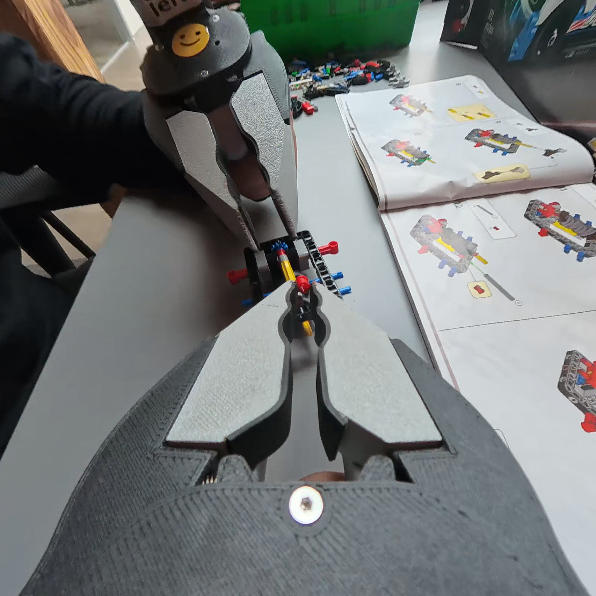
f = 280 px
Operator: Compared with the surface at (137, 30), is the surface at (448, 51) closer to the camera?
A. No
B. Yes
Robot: B
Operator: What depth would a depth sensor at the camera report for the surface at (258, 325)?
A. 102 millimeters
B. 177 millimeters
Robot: A
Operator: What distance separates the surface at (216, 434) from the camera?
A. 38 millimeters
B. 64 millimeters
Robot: B
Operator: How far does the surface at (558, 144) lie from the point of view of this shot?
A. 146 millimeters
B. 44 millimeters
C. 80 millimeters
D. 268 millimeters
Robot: D
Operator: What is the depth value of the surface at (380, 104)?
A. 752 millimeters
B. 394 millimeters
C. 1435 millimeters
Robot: B
